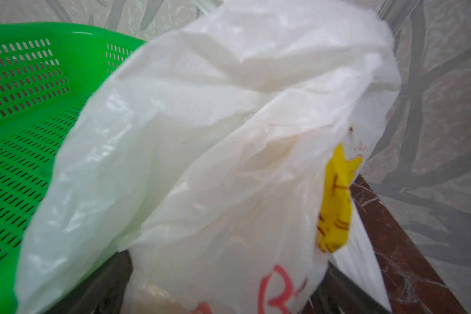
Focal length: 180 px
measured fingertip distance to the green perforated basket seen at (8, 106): 31.6 centimeters.
